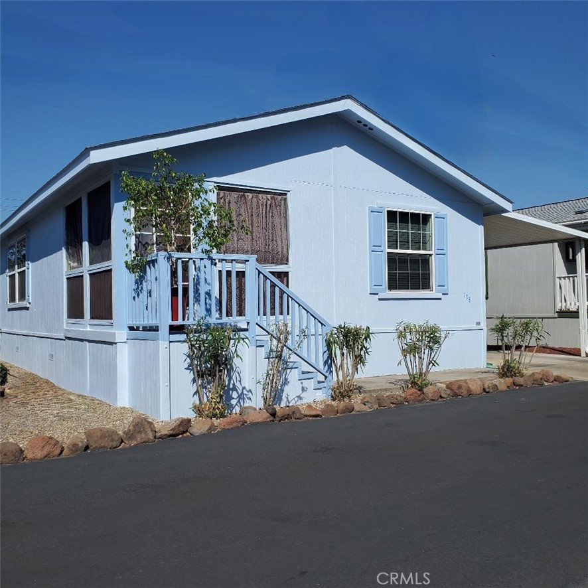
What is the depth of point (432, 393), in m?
9.961
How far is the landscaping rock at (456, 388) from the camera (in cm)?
1030.5
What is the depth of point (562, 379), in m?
11.883
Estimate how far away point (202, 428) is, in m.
7.703
